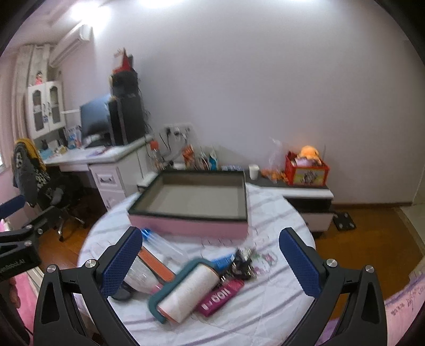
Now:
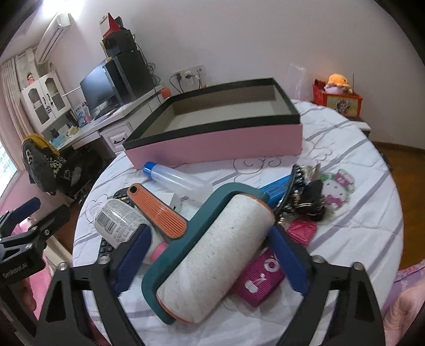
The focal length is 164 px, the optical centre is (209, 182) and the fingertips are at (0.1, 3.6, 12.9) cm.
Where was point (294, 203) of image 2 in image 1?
[232, 271]
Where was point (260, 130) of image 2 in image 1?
[221, 224]
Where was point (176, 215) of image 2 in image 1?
[167, 270]
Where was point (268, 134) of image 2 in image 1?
[225, 227]
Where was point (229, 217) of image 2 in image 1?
[195, 275]
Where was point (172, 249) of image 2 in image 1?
[166, 286]
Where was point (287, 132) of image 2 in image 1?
[237, 227]
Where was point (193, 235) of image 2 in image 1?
[177, 281]
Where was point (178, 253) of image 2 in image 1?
[169, 289]
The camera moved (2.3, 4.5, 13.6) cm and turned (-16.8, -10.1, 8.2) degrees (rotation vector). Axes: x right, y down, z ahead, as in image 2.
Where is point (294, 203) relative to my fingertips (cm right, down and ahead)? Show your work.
Same point in image 1: (232, 271)
Lens distortion: too large to triangulate
Depth ≈ 13.6 cm
Right of the camera ≈ 7.9 cm
Down from the camera ≈ 2.0 cm
Offset = (right, down, depth) − fingertips = (7.9, 2.0, 13.6) − (0.1, 3.6, 12.9) = (7.8, -1.6, 0.7) cm
Would the fingertips close on that exact spot? no
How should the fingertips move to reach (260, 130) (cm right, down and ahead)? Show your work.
Same point in image 1: (221, 224)
Lens distortion: too large to triangulate
Depth ≈ 18.7 cm
Right of the camera ≈ 6.3 cm
Down from the camera ≈ -6.4 cm
Offset = (right, down, depth) − fingertips = (6.3, -6.4, 18.7) − (0.1, 3.6, 12.9) = (6.2, -10.0, 5.8) cm
Would the fingertips close on that exact spot? no
